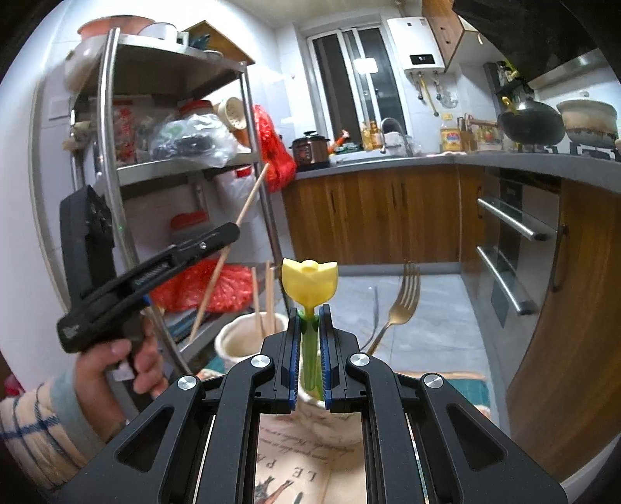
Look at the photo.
**Question:** I'd like the distance from the camera to the surface at 351,388. Measure in centimetres.
**Answer:** 6.6 centimetres

**Question:** I'd like the distance from the camera to the surface at 503,228. Measure in centimetres.
**Answer:** 61.9 centimetres

**Question:** I'd like the distance from the camera to the surface at 271,236. Measure in centimetres.
**Answer:** 88.2 centimetres

